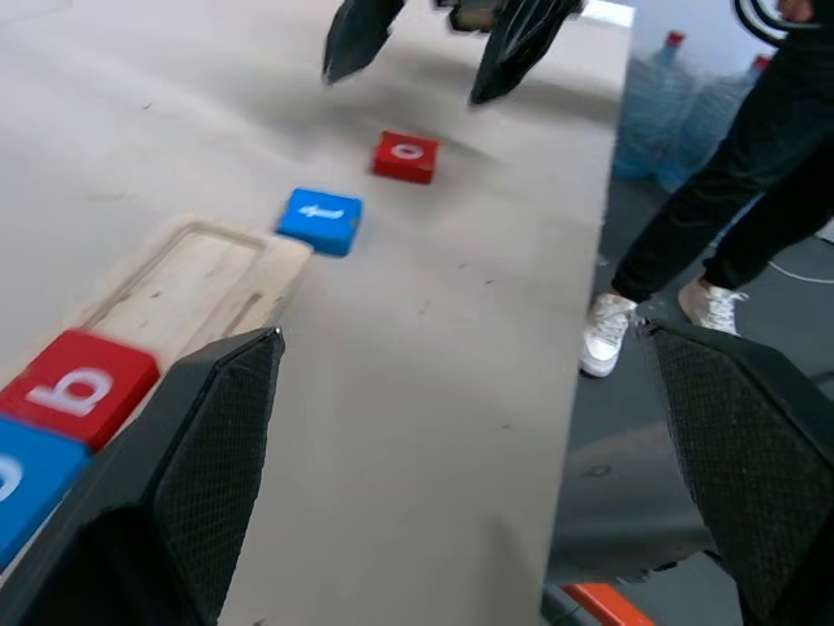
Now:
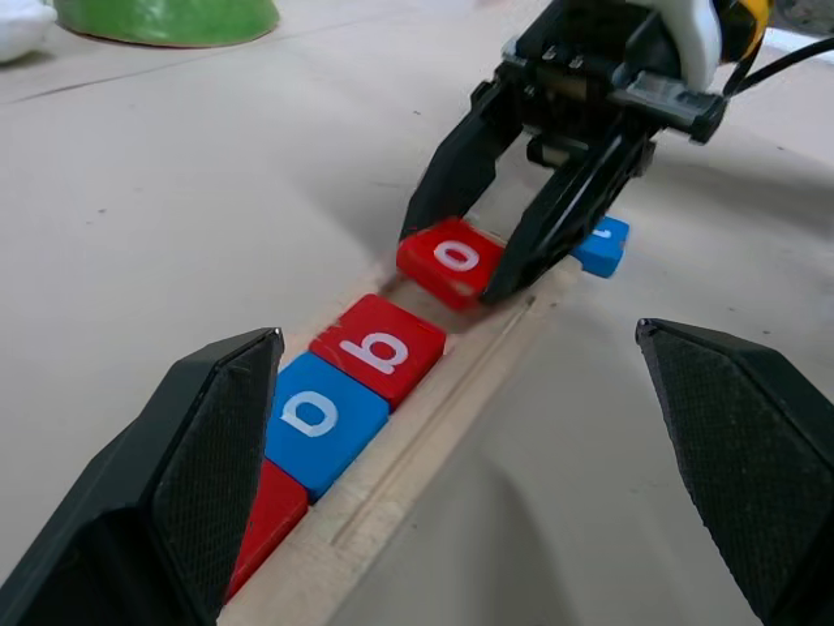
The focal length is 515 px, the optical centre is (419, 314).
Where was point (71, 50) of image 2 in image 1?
out of view
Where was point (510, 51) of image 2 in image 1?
moved
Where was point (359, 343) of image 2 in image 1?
[51, 389]
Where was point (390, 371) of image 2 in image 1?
[88, 410]
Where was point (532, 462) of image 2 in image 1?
hidden
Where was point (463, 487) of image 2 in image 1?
hidden
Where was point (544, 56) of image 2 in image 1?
moved
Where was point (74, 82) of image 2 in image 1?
out of view
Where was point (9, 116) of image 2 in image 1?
out of view
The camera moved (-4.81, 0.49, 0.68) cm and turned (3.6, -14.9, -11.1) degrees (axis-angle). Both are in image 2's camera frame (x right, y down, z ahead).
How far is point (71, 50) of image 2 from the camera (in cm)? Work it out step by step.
Match in image 1: out of view, so can't triangulate
Depth ≈ 30.3 cm
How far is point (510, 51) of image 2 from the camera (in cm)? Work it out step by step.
Match in image 1: it moved, so can't triangulate
Depth ≈ 18.0 cm
